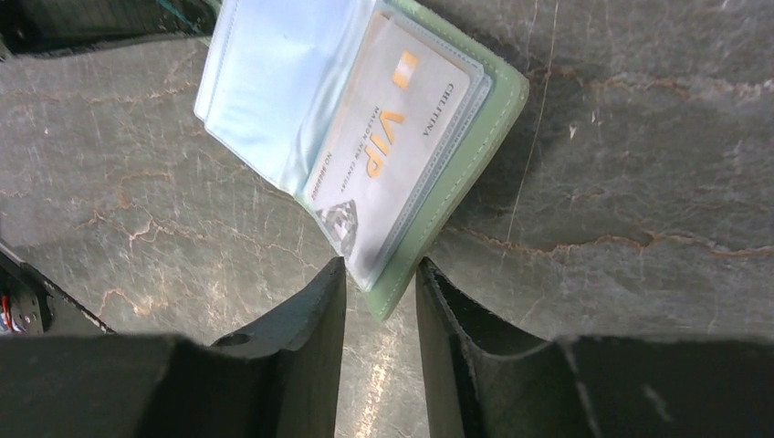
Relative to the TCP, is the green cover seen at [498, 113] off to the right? Yep
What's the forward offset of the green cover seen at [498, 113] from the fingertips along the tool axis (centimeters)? 1.3 centimeters
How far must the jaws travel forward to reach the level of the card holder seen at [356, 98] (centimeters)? 5.0 centimeters
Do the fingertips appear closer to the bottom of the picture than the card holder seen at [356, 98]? Yep
